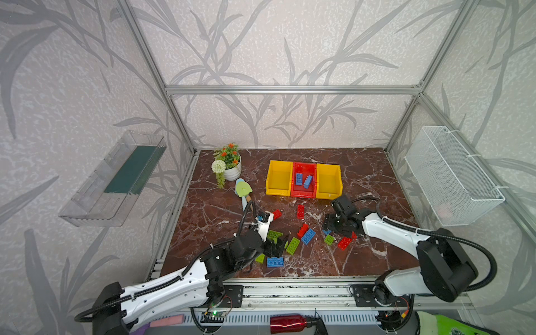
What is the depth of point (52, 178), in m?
0.512
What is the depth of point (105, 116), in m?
0.664
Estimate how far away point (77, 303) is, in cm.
57.5
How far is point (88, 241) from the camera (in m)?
0.612
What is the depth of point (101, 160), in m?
0.652
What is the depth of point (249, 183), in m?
1.066
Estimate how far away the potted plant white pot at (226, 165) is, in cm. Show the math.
Real span: about 14.8 cm
Endpoints: (212, 170), (241, 160)
Apparent span = sqrt((241 - 212)^2 + (170 - 160)^2) = 31 px
Focal length: about 210 px
Distance from the camera = focal length * real span / apparent span = 210 * 14.8 / 31 = 100.3 cm
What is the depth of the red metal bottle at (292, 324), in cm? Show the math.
Real span: about 15.0 cm
Endpoints: (270, 324), (315, 324)
Apparent span = 315 - 270 = 45 px
Distance from the camera = focal length * real span / apparent span = 210 * 15.0 / 45 = 70.0 cm
